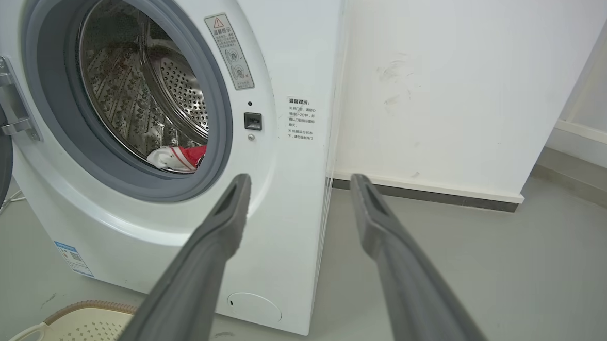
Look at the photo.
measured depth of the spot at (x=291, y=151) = 12.2 inches
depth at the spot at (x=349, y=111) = 34.7 inches
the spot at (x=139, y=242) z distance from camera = 18.6 inches
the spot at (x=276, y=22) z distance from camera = 9.5 inches
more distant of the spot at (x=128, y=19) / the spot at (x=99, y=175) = the spot at (x=128, y=19)
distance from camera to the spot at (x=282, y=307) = 19.3 inches
